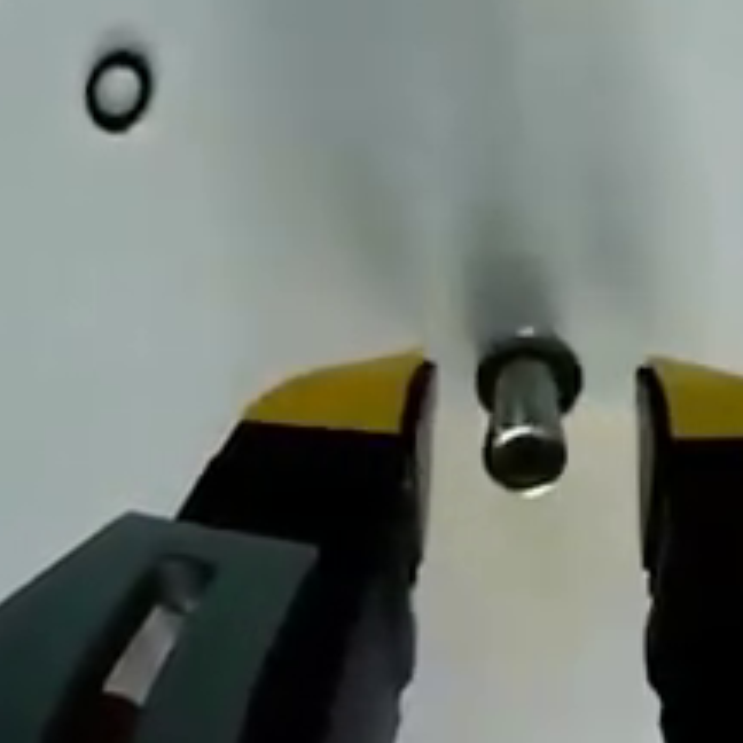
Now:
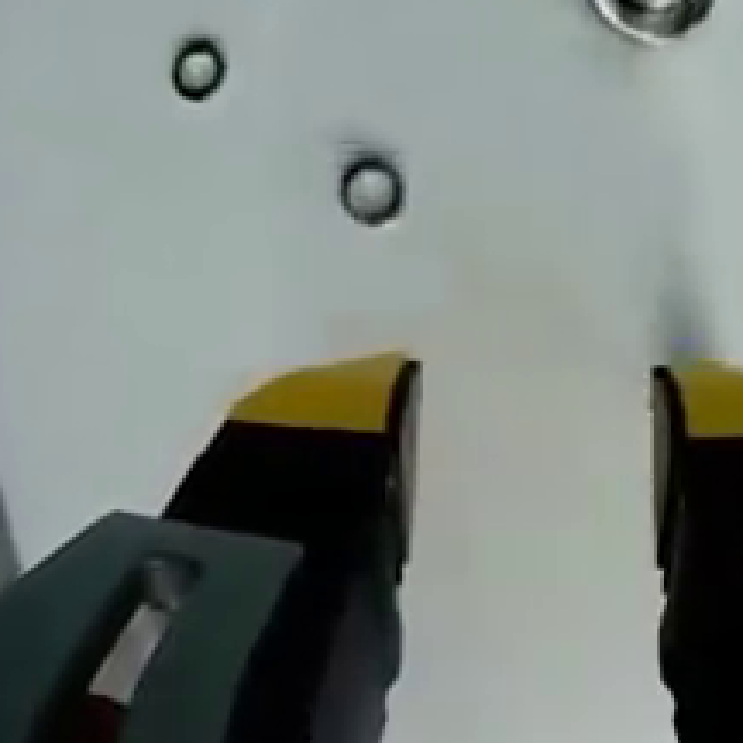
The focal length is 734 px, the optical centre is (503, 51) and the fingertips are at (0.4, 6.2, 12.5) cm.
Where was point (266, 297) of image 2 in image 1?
[30, 223]
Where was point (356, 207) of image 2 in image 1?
[102, 109]
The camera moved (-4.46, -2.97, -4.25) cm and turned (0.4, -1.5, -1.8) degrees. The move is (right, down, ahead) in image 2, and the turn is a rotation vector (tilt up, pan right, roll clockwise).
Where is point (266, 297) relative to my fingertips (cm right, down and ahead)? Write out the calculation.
In image 1: (30, 223)
Lens distortion: too large to triangulate
Depth by eye ≈ 18.4 cm
Right of the camera ≈ -6.4 cm
Down from the camera ≈ 6.7 cm
From the fingertips = (right, down, depth) − fingertips = (-6.4, 6.7, 18.4) − (0.4, 6.2, 12.5) = (-6.8, 0.5, 5.9) cm
Between the fingers? no
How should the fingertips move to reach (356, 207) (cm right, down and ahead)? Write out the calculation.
In image 1: (102, 109)
Lens distortion: too large to triangulate
Depth by eye ≈ 19.0 cm
Right of the camera ≈ -3.9 cm
Down from the camera ≈ 4.2 cm
From the fingertips = (right, down, depth) − fingertips = (-3.9, 4.2, 19.0) − (0.4, 6.2, 12.5) = (-4.3, -2.0, 6.5) cm
Between the fingers? no
